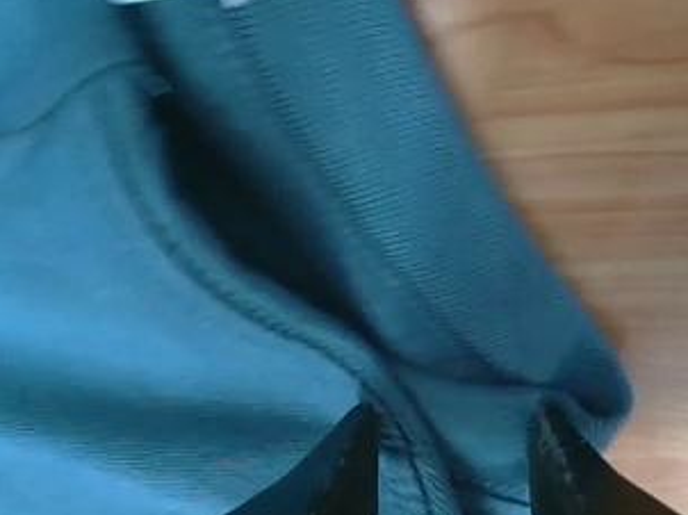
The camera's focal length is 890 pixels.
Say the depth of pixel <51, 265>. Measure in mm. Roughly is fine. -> The camera is 138 millimeters from pixel <51, 265>.
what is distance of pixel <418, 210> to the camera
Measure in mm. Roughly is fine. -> 122 millimeters or so.
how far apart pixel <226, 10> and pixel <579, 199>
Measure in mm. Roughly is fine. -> Around 52 millimeters, point to point.
